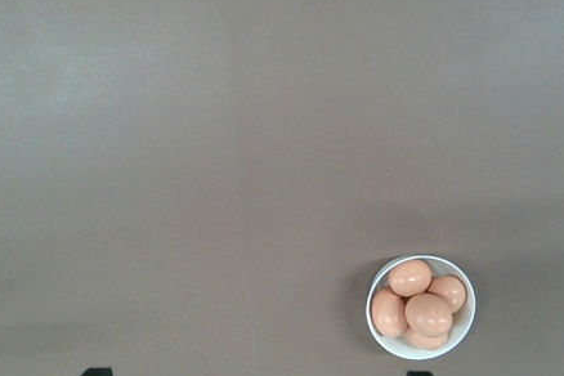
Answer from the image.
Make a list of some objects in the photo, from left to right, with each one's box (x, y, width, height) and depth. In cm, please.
white bowl: [366, 255, 110, 106]; 55.2 cm
brown egg: [371, 288, 36, 49]; 53.6 cm
brown egg: [388, 259, 45, 38]; 53.0 cm
brown egg: [406, 294, 47, 43]; 51.3 cm
brown egg: [406, 327, 42, 23]; 53.4 cm
brown egg: [428, 276, 38, 37]; 54.2 cm

